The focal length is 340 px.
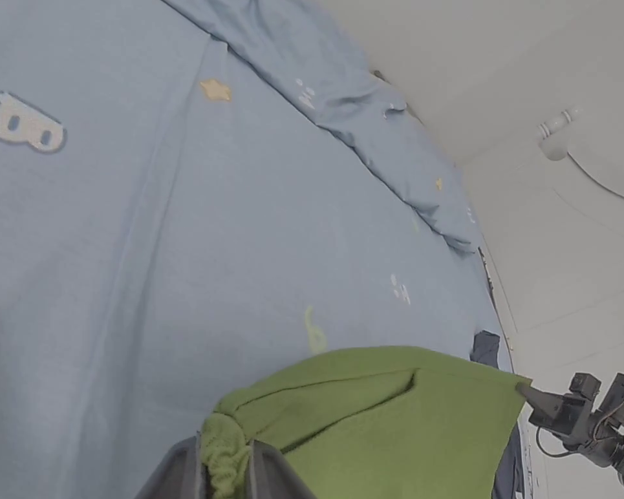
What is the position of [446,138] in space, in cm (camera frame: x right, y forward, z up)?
(65.4, 157.5, 52.2)

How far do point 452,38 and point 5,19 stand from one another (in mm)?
1686

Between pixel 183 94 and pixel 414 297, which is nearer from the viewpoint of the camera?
pixel 183 94

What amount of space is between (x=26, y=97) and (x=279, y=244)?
0.195 meters

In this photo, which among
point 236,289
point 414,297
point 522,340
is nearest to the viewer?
point 236,289

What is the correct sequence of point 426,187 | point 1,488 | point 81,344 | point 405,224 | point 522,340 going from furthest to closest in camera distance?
point 522,340 > point 426,187 > point 405,224 > point 81,344 > point 1,488

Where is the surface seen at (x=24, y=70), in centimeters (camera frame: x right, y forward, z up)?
(-16.2, 13.8, 11.3)

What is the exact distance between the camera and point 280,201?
28.6 centimetres

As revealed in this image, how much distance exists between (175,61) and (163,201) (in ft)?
0.548

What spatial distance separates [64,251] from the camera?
4.80 inches

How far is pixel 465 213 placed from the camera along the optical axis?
32.06 inches

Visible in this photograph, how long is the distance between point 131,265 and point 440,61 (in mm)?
1726

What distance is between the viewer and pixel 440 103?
1.649 metres

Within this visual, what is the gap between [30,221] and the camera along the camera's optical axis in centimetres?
11.3

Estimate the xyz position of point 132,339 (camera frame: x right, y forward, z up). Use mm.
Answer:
(-79, 132, -41)

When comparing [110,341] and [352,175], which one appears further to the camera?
[352,175]

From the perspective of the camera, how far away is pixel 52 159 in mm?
134

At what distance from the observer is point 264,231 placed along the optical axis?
0.812 ft

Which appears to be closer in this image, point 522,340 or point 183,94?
point 183,94

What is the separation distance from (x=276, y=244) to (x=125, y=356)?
0.147 meters

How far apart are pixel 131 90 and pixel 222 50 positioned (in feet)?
0.615

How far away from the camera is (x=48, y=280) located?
11.1 centimetres

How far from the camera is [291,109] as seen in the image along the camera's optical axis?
41.4 centimetres
